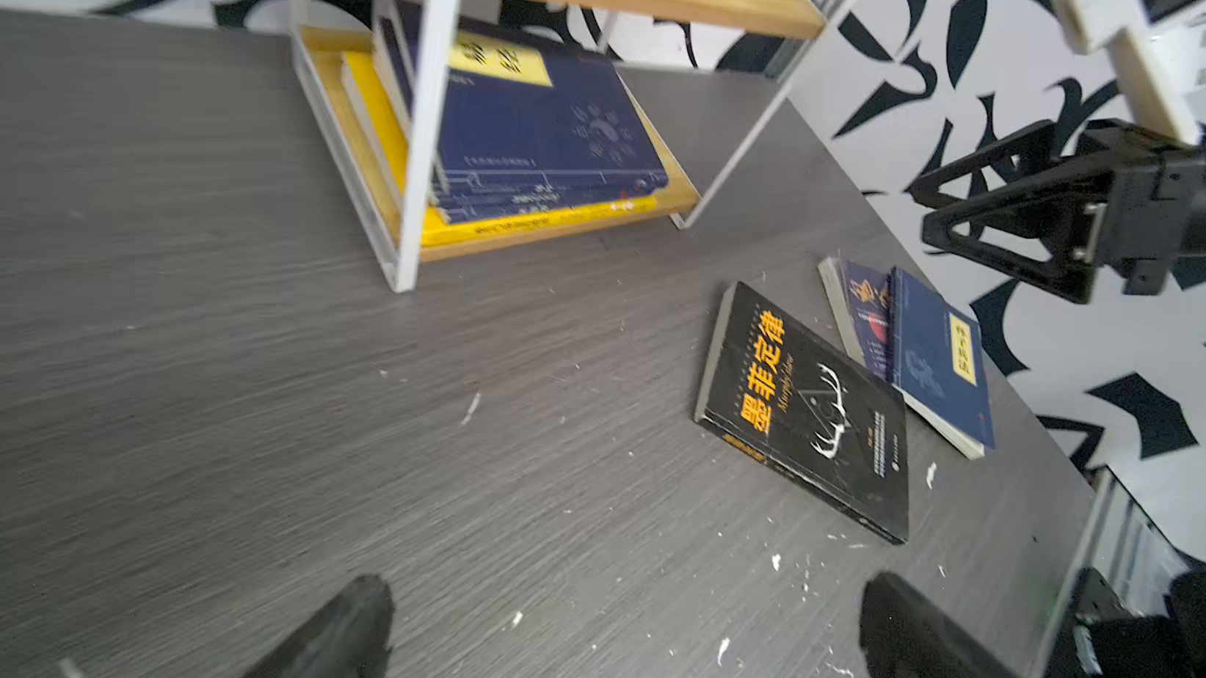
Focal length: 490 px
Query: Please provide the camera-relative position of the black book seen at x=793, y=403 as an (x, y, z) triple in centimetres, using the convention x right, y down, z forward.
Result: [14.9, 6.5, 43.1]
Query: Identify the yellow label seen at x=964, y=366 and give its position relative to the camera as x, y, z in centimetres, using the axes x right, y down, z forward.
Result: [39.2, 4.6, 56.6]
